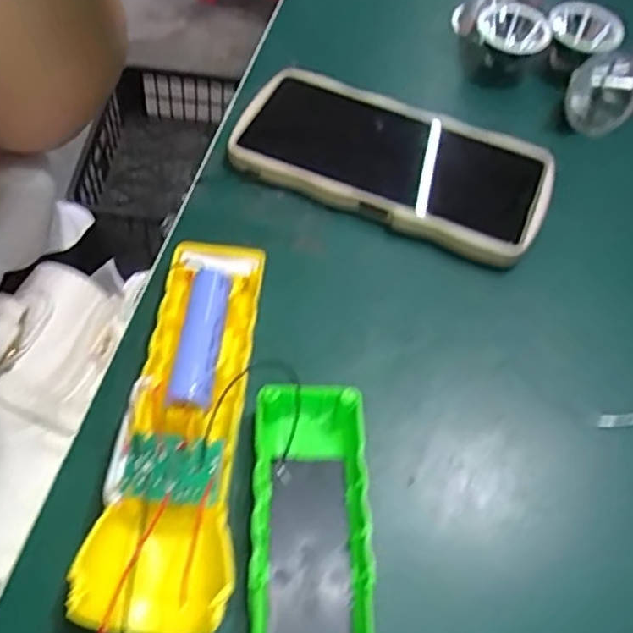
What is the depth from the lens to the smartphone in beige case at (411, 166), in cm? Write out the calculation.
Edge pixels: (241, 115), (545, 216)
Actual size parallel to the image plane ~ 17.6 cm
Apparent size = sqrt((545 - 241)**2 + (216 - 115)**2) = 320 px
Focal length ~ 650 px
Depth = focal length * actual size / apparent size = 650 * 17.6 / 320 = 35.8 cm
